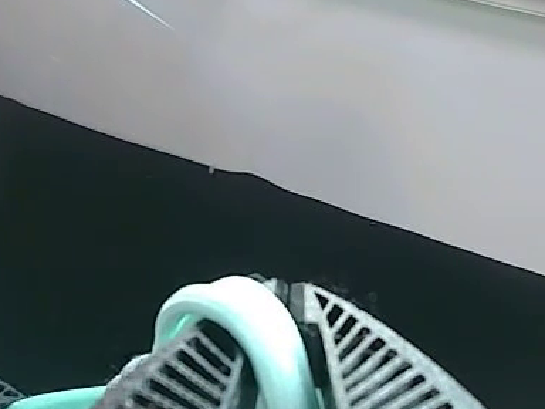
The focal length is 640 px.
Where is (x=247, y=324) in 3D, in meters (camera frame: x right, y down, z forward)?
(-0.004, 0.021, 0.115)

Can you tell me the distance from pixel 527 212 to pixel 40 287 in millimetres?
418

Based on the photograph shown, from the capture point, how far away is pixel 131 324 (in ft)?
1.778

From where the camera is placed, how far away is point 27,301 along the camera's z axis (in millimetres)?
564

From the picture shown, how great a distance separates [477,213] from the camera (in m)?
0.538

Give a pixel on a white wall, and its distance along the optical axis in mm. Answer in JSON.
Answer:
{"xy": [464, 129], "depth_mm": 492}

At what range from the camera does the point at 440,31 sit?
45.0 centimetres

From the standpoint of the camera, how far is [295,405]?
11.1 cm

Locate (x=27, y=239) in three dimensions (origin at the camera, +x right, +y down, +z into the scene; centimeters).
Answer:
(-22.5, 3.2, 62.0)

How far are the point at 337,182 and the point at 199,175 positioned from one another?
15.8 cm

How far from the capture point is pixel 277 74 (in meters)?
0.556

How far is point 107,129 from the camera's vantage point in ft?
2.412

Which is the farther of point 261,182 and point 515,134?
point 261,182

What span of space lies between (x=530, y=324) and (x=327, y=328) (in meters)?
0.453

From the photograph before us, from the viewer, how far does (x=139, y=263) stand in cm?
59.3

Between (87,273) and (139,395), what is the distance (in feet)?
1.660

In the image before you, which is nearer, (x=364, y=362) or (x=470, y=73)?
(x=364, y=362)

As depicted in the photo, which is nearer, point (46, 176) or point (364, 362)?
point (364, 362)
